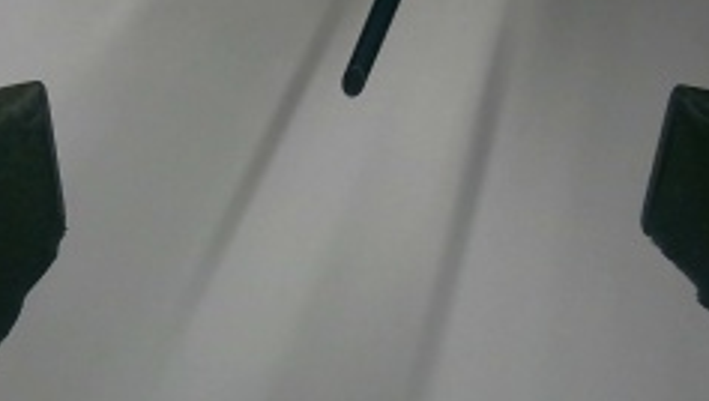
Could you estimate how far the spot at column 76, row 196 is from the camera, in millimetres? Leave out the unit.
219

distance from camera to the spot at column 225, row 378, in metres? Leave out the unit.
0.197

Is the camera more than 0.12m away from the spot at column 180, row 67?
yes

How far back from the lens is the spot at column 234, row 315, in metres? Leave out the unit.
0.206

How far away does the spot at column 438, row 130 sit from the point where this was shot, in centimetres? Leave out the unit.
25.4

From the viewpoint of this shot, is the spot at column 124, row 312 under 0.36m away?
yes

